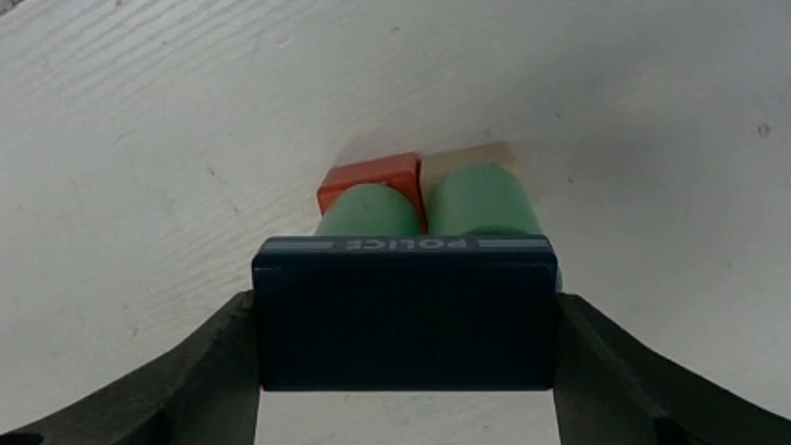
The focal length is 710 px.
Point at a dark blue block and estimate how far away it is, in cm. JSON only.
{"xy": [381, 311], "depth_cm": 13.7}
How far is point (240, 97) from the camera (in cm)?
22.9
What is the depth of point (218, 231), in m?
0.241
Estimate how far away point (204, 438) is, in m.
0.095
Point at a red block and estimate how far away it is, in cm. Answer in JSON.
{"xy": [397, 172], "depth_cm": 21.2}
